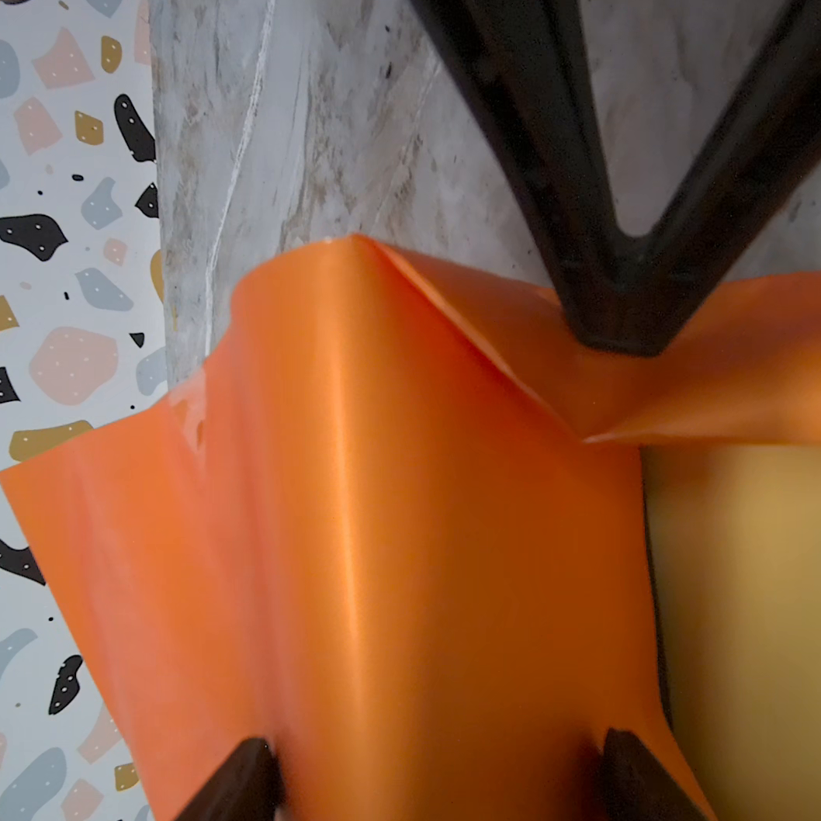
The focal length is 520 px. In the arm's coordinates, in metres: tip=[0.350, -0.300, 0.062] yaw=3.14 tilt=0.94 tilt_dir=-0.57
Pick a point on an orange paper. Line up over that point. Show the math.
Orange paper: pixel (393, 507)
Going straight down, the gripper lands at: (446, 763)
Gap right in the image: about 0.017 m (measured in the arm's xy plane; from this camera angle, the point appears left of the landing spot)
Gap up in the image: about 0.046 m
Image right, in the arm's axes = (cos(yaw), sin(yaw)) = (cos(3.14), sin(3.14)) = (-1.000, 0.002)
Image up, in the arm's axes = (-sin(yaw), cos(yaw)) = (-0.002, -1.000)
Move = gap right * image right + gap up * image up = 0.017 * (-1.000, 0.002) + 0.046 * (-0.002, -1.000) = (-0.017, -0.046) m
Target = tip + move = (0.350, -0.300) + (-0.017, -0.046) = (0.333, -0.346) m
Length of the move = sqrt((-0.017)^2 + (-0.046)^2) = 0.049 m
Lined up before the move (within 0.02 m)? 0.049 >= 0.02, so no
